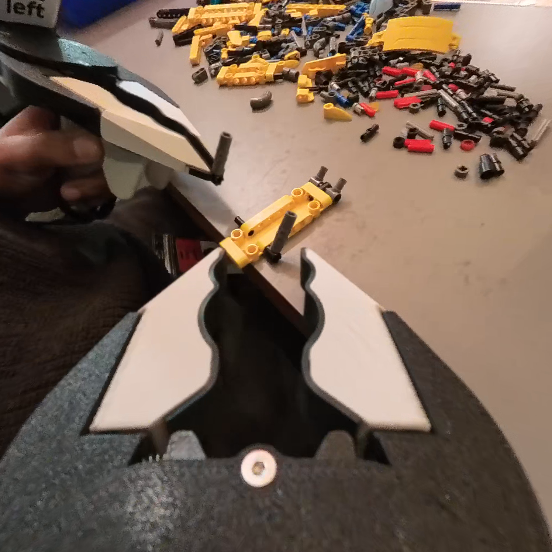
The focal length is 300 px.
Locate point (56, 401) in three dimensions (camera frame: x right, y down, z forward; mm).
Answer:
(-50, 28, 65)

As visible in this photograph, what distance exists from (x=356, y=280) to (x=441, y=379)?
0.305 ft

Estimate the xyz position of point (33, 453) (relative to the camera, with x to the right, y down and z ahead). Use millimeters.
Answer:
(-47, 35, 56)

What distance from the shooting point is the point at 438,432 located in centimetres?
6.3

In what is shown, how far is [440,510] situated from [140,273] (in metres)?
0.215

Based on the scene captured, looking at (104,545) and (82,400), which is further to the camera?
(82,400)

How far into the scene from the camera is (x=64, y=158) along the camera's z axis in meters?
0.185

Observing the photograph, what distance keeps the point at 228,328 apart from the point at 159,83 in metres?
0.284

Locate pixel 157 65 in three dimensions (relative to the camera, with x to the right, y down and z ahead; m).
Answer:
(-0.136, -0.239, 0.338)

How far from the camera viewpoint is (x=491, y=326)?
14.2 centimetres

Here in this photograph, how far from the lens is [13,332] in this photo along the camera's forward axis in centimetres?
14.9

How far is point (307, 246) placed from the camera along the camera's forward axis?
0.180m

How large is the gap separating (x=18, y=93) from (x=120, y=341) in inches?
6.75

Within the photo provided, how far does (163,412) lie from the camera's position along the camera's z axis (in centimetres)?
6.4

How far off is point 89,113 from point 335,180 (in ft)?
0.494

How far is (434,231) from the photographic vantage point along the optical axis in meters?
0.173

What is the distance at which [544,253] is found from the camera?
6.19 inches

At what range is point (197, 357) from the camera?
77 millimetres

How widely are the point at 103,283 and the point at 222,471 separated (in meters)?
0.187
